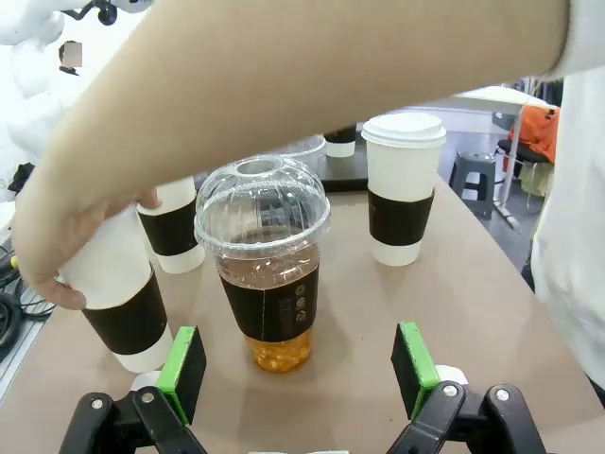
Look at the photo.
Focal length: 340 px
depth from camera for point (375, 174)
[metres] 0.349
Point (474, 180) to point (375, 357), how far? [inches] 94.2
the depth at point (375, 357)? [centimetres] 29.0
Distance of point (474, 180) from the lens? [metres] 2.293
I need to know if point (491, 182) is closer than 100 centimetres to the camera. No.
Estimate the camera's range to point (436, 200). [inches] 21.1
